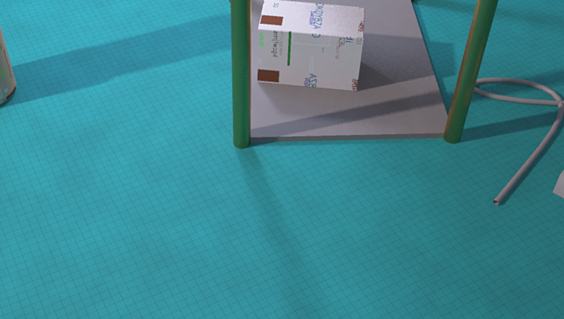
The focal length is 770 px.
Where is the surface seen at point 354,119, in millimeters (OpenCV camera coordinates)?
(88, -48, 932)

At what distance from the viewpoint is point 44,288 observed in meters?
0.758

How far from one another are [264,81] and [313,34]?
9.8cm

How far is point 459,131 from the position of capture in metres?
0.907

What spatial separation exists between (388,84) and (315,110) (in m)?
0.109

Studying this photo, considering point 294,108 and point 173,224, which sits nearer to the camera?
point 173,224

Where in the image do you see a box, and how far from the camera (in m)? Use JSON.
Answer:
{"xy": [310, 44], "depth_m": 0.926}

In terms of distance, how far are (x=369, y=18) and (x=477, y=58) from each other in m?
0.282

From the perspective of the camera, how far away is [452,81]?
3.290 feet

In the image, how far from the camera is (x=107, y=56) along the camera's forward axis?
1.017 meters

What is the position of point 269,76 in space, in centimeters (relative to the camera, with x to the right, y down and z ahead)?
(-1.5, -10.4, 96.7)

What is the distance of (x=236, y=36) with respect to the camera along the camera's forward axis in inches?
31.05

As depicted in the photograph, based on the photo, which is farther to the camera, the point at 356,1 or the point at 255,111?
the point at 356,1

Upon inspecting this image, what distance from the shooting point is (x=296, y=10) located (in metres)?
0.946

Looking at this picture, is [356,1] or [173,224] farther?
[356,1]

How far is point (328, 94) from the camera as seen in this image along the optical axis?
37.93 inches

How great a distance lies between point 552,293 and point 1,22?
0.786 m

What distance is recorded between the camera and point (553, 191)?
0.868m
